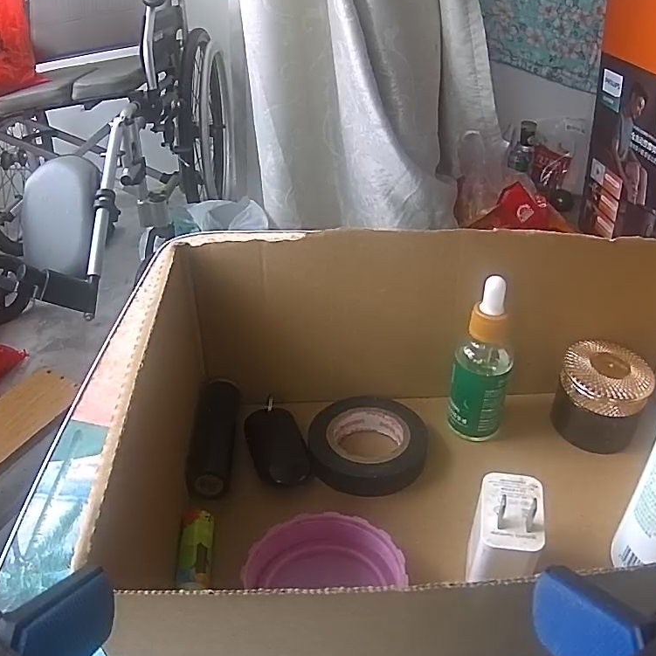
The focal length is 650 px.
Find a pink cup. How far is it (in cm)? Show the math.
Pixel: (325, 566)
Edge pixels: (248, 552), (400, 548)
Size in pixels = √((400 − 248)² + (552 − 548)²) = 152 px
True size ≈ 7.0 cm
Depth = focal length × true size ÷ size in pixels = 650 × 7.0 ÷ 152 = 29.9 cm
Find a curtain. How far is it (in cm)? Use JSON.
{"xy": [362, 26], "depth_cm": 108.1}
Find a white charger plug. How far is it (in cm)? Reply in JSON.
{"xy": [509, 528], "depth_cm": 27.1}
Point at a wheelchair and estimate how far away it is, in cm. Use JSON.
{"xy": [91, 86], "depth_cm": 108.2}
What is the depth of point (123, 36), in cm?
138.2
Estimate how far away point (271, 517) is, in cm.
34.1
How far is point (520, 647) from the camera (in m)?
0.206
